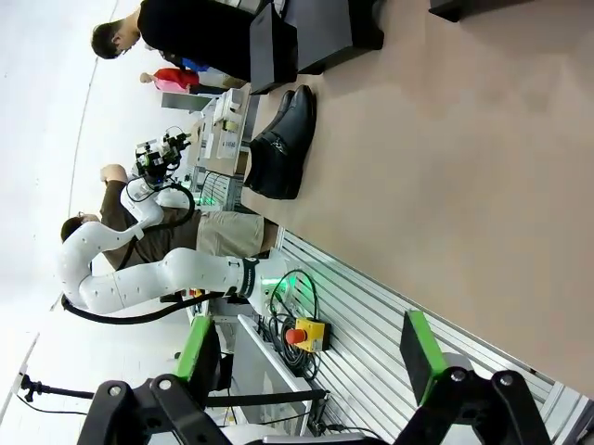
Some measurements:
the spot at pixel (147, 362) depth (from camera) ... 2843 mm
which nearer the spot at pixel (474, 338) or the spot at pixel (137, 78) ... The spot at pixel (474, 338)
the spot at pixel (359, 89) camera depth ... 575 mm
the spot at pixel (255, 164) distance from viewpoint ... 768 mm
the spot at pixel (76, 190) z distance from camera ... 4247 mm
